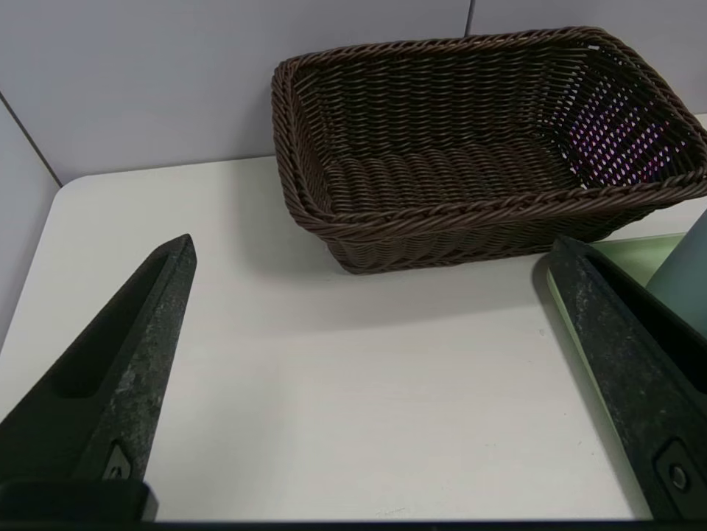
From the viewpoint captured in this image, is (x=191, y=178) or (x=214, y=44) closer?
(x=214, y=44)

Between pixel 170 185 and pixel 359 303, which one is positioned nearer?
pixel 359 303

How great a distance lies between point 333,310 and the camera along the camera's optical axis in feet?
1.213

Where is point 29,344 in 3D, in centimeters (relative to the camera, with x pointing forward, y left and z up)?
(35.1, 24.9, -6.0)

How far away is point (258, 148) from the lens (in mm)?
471

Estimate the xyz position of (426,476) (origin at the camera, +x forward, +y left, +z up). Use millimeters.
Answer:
(297, -45, -130)

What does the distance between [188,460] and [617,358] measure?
0.282 m

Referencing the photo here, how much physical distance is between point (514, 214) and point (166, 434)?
10.53 inches

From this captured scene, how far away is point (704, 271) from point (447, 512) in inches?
8.35

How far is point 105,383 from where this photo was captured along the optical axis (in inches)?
2.87

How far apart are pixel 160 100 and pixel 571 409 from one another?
0.411 metres

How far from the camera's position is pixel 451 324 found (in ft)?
1.185

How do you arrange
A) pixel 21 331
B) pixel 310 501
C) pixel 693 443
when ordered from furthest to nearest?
1. pixel 21 331
2. pixel 310 501
3. pixel 693 443

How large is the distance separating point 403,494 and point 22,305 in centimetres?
32.9

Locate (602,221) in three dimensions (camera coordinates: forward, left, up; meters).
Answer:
(0.350, -0.179, 0.032)

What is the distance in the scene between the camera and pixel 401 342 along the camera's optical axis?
0.353 m

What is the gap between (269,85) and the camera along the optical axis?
41.9 cm

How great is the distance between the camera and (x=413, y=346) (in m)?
0.350

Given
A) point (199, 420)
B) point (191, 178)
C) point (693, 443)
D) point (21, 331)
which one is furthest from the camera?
point (191, 178)

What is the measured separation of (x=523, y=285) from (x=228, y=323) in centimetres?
23.3

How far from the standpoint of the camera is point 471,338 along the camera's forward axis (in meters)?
0.354

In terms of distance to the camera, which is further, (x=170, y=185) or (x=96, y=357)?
(x=170, y=185)

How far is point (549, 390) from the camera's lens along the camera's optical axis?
330 millimetres
